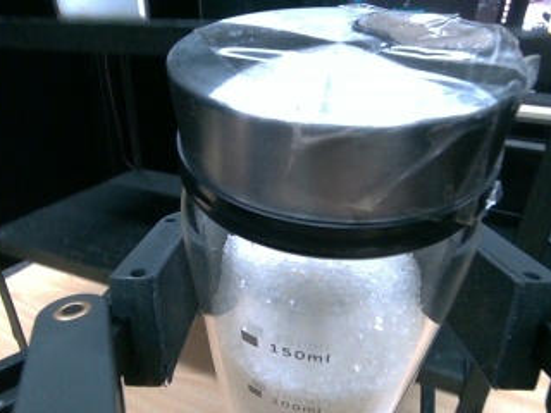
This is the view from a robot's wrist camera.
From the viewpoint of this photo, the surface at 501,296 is 2.8 inches away.
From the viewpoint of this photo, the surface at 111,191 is 19.9 inches away.
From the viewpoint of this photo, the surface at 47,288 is 20.2 inches away.
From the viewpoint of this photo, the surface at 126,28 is 7.1 inches away.
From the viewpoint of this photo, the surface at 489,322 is 3.0 inches away.
